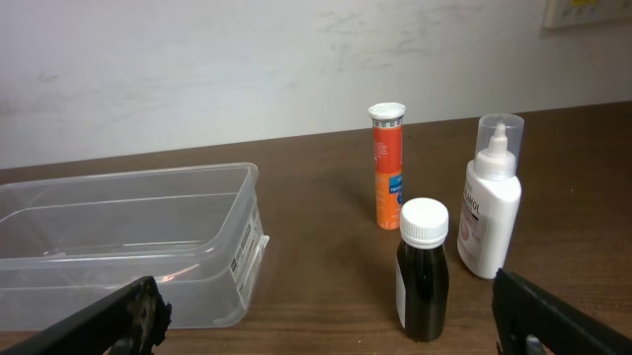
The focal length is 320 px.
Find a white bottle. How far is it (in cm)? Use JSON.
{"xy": [492, 192], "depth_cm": 24.1}
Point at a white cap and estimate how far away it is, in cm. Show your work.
Location: (425, 218)
Opposite edges: (424, 198), (424, 248)
Size in the image = 248 − 198 = 50 px
Real size ≈ 3.2 cm
Depth = focal length × real size / size in the image = 320 × 3.2 / 50 = 20.5 cm
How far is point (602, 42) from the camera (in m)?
0.526
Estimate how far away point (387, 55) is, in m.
0.558
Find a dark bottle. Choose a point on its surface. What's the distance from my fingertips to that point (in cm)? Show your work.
Where the fingertips would meet: at (312, 293), depth ≈ 9.5 cm
Dark bottle: at (422, 265), depth ≈ 21.0 cm
Forward = object depth − fingertip depth = 21.0 − 9.5 = 11.5 cm
Right of the fingertips ≈ 7.2 cm
Down from the fingertips ≈ 2.4 cm
Distance = √(forward² + right² + down²) = √(11.5² + 7.2² + 2.4²) = 13.8 cm
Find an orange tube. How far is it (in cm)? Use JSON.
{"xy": [385, 112], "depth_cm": 29.4}
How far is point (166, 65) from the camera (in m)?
0.585
